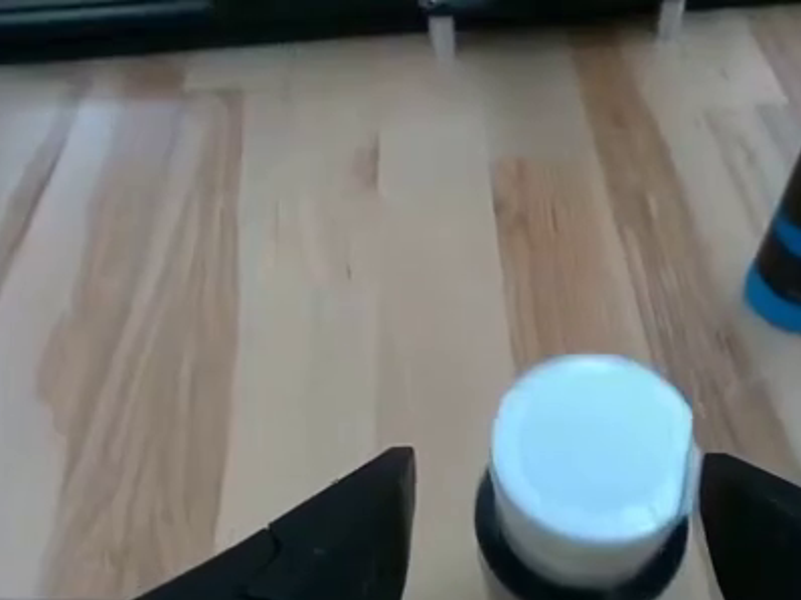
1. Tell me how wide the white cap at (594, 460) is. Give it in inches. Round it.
1 in
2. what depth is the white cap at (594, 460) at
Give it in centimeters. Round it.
8 cm
